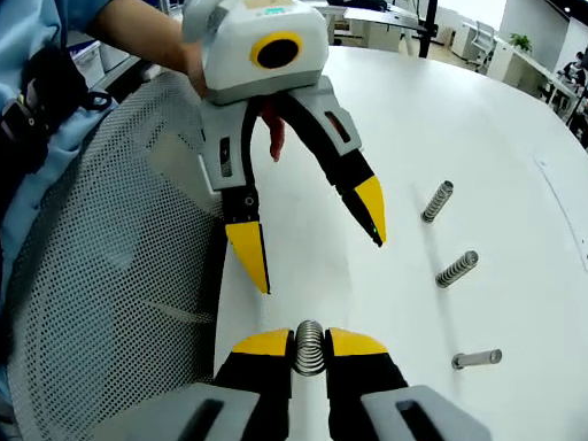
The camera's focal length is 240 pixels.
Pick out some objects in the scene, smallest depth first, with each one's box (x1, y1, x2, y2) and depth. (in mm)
1. metal bolt: [451, 349, 502, 370]; 121 mm
2. white desk: [307, 1, 426, 52]; 1997 mm

